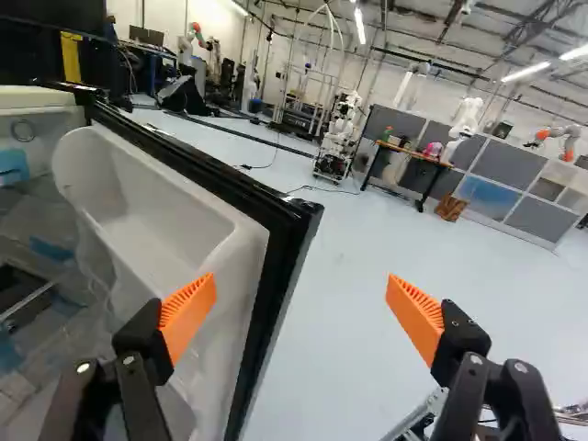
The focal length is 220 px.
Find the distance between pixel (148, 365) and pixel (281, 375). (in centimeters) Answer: 93
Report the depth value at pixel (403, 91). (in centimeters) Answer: 371
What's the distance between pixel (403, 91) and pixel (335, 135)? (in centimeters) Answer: 183
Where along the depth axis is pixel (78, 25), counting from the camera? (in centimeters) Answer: 183
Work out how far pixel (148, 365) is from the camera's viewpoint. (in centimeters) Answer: 10
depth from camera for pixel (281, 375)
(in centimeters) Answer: 88
